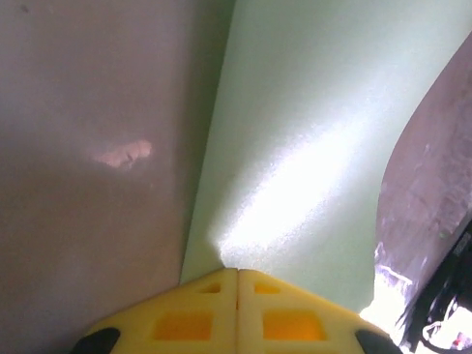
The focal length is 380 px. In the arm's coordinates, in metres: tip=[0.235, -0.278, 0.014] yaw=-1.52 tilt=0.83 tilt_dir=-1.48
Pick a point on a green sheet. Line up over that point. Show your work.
Green sheet: at (357, 7)
Where the gripper would land: (230, 284)
Gap right in the picture ≈ 0.044 m
Gap up in the picture ≈ 0.063 m
Picture right, in the arm's axes = (cos(yaw), sin(yaw)) = (cos(-1.52), sin(-1.52)) = (0.051, -0.999)
Picture up, in the arm's axes = (-sin(yaw), cos(yaw)) = (0.999, 0.051)
Move = gap right × picture right + gap up × picture up = 0.044 × (0.051, -0.999) + 0.063 × (0.999, 0.051) = (0.065, -0.041) m
New position = tip + move = (0.235, -0.278) + (0.065, -0.041) = (0.300, -0.319) m
Length of the move = √(0.065² + (-0.041)²) = 0.077 m
Lined up before moving (within 0.02 m)? 0.077 ≥ 0.02, so no
